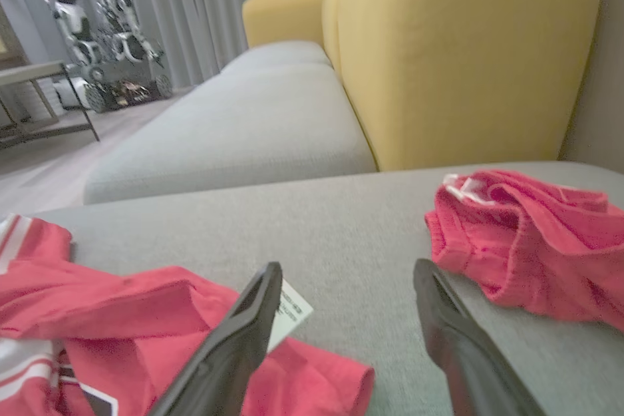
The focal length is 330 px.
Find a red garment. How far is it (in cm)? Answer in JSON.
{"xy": [575, 257], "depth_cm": 15.9}
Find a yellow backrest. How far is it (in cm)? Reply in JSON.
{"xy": [449, 66], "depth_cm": 46.5}
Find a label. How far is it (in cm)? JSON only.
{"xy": [289, 312], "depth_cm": 16.9}
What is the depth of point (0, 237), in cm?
27.8
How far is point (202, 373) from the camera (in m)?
0.068
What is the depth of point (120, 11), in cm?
261.8
